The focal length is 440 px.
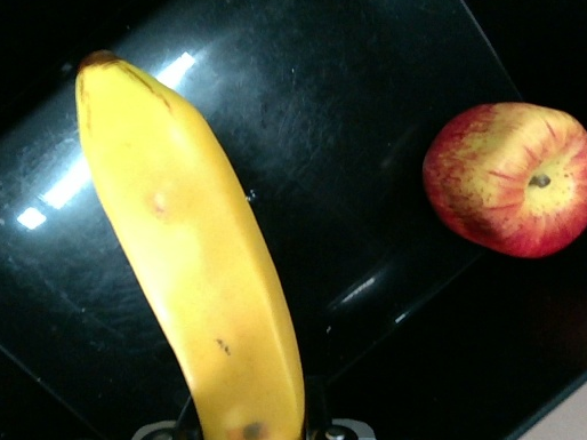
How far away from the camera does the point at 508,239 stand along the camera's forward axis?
19.1 cm

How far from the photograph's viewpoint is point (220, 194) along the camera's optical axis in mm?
112

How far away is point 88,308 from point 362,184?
0.158 metres

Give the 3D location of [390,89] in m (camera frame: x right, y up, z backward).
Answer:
(0.051, 0.068, -0.235)

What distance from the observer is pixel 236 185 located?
120mm

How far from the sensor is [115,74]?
11.0 cm

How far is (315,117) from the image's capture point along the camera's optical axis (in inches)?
9.09

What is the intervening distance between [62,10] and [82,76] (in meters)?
0.088

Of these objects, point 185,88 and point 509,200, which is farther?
point 185,88

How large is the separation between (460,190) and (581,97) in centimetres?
8.0

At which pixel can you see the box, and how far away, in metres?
(353,105), 0.233 metres

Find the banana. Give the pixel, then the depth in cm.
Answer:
[200, 287], 11.2 cm

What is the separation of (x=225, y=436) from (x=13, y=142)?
175mm

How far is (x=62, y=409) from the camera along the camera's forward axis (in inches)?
8.98

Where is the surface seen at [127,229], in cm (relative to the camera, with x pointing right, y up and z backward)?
(-4.2, -0.2, -11.1)

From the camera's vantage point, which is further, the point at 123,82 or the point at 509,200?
the point at 509,200

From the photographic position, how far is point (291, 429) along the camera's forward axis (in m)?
0.120

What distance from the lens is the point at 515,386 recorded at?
0.579ft

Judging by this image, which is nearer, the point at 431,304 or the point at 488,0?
the point at 488,0
